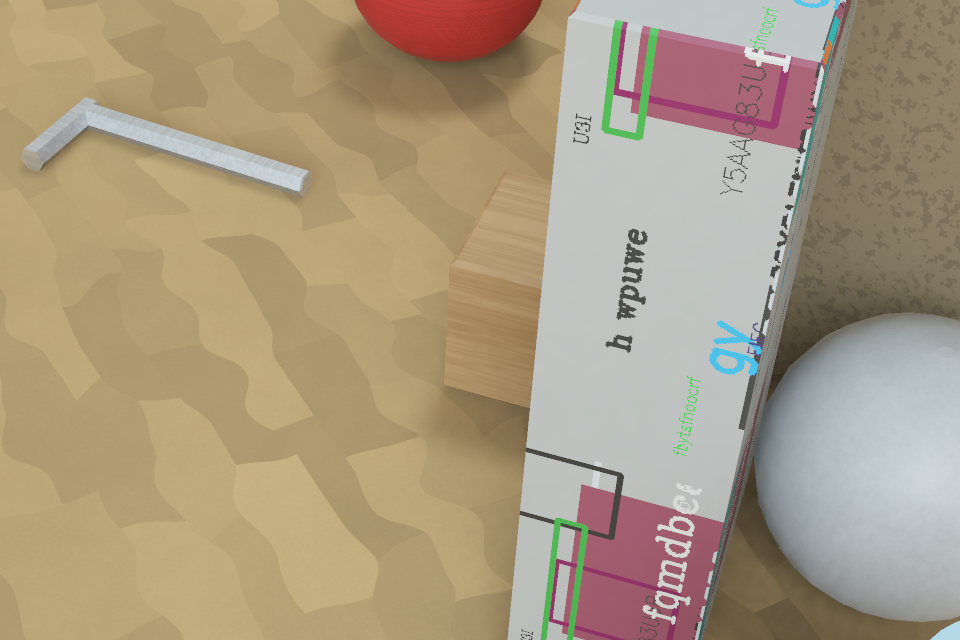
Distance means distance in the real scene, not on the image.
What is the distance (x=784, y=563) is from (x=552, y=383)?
115 millimetres

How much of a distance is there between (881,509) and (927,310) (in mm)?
68

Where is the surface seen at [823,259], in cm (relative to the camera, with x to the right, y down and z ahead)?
(8.2, -1.4, 38.2)

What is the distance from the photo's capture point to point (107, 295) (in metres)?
0.429

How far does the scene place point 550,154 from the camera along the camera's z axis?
1.605 ft

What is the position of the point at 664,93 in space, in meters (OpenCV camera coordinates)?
(0.027, -0.034, 0.238)

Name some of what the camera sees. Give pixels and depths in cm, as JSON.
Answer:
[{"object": "hex key", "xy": [163, 144], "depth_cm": 47.5}]

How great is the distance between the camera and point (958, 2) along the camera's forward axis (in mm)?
326

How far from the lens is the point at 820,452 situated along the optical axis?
1.070ft

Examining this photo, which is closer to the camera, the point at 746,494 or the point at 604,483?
the point at 604,483

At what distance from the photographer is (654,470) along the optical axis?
287 mm

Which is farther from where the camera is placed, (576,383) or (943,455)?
(943,455)

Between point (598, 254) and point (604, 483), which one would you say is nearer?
point (598, 254)

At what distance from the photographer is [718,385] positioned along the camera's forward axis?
27.0 cm

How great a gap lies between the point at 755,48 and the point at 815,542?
135 mm

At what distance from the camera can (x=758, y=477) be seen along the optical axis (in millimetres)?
347

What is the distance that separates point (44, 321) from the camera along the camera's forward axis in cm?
42.0

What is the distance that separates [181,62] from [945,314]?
266mm
